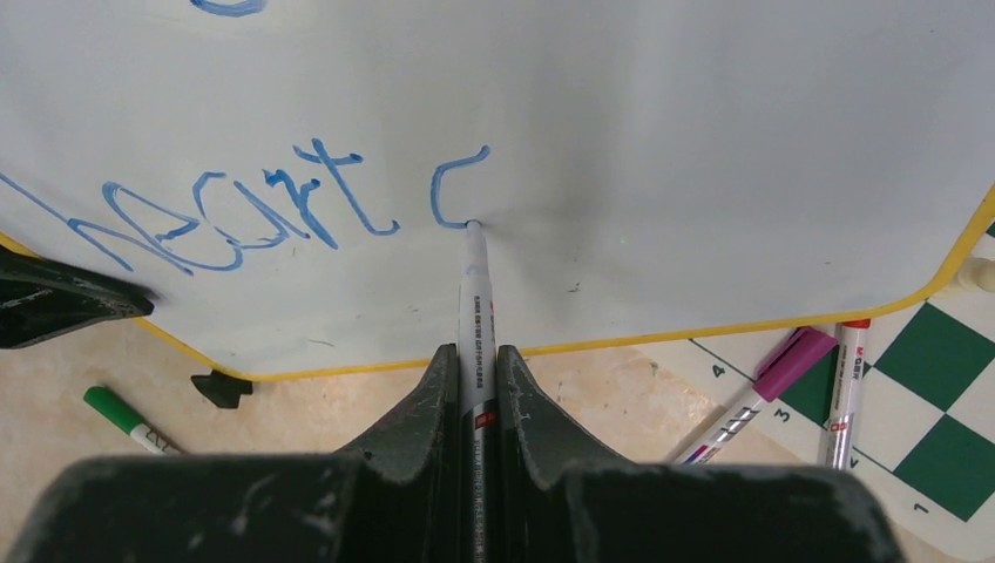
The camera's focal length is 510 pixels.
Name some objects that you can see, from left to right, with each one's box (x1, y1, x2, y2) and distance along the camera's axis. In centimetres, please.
- whiteboard: [0, 0, 995, 378], 16.3 cm
- green marker: [83, 386, 182, 455], 32.9 cm
- green white checkered board: [638, 292, 995, 561], 23.3 cm
- purple marker: [675, 327, 837, 464], 23.2 cm

